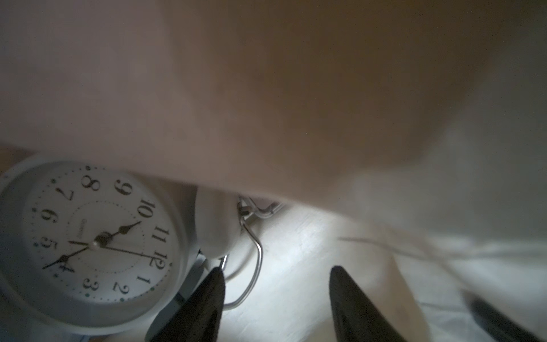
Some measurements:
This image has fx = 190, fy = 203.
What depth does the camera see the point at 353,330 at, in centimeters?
7.0 cm.
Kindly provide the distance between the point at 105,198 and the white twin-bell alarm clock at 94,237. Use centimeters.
2.4 cm.
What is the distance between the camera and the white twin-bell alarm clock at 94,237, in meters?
0.114 m.
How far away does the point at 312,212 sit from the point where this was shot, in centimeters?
15.6 cm.
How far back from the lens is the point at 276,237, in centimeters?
15.9 cm.
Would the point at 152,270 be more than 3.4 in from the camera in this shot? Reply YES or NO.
YES.
